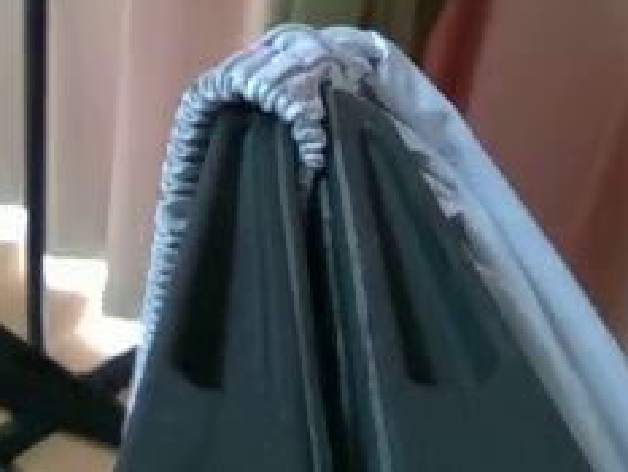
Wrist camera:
| depth reading for the spot at pixel <567, 203> | 0.677 m |
| straight-line distance the spot at pixel <564, 144> to the spot at pixel <588, 217> | 0.058 m |
| camera proximity the spot at pixel <87, 198> vs the spot at pixel <467, 9> | the spot at pixel <467, 9> |
